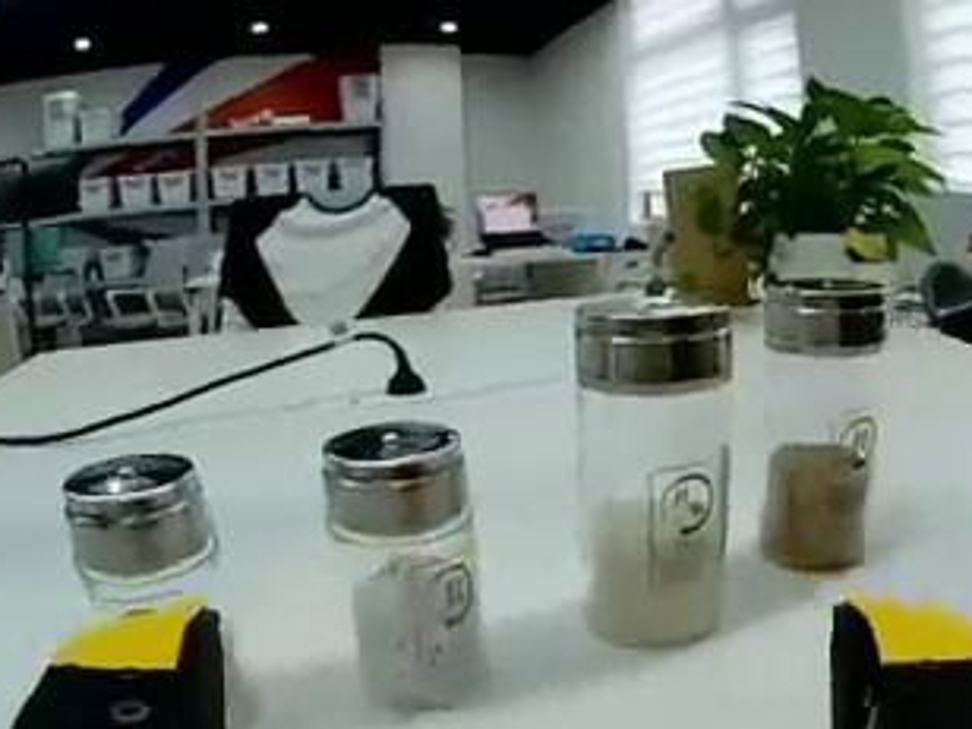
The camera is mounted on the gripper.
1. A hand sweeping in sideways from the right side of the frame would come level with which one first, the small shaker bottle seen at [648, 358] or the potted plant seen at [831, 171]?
the potted plant
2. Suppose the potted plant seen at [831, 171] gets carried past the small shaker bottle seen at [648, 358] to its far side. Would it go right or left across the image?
left
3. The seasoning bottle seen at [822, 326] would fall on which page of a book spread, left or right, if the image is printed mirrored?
left
